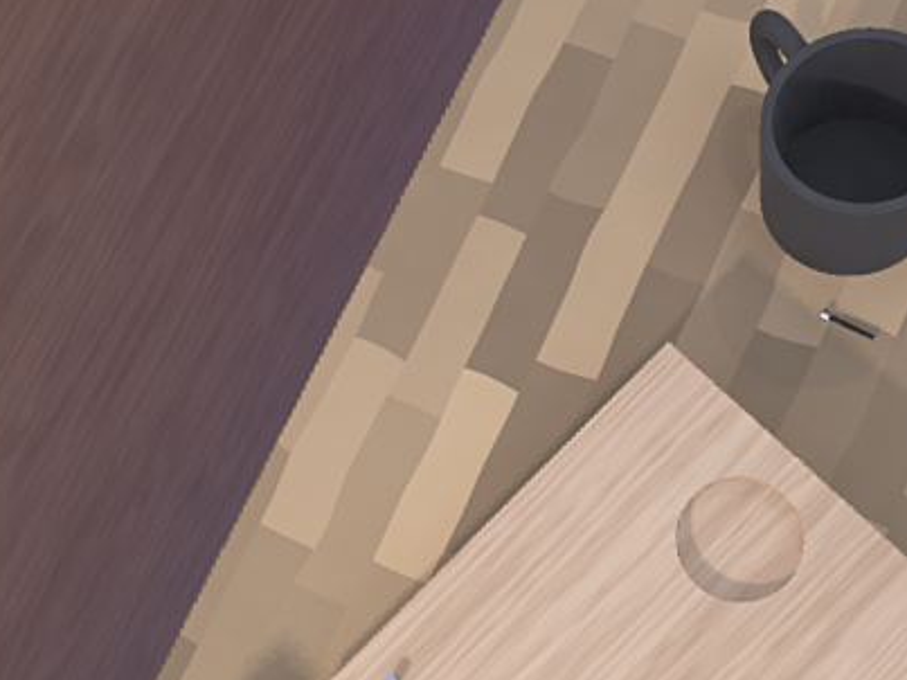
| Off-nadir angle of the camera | 24 degrees |
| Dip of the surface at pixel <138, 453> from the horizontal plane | 90 degrees |
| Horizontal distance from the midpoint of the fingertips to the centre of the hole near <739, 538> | 7.5 centimetres |
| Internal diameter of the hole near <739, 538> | 4.5 centimetres |
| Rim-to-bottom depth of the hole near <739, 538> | 0.7 centimetres |
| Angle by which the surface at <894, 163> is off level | 0 degrees |
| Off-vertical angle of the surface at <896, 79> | 0 degrees |
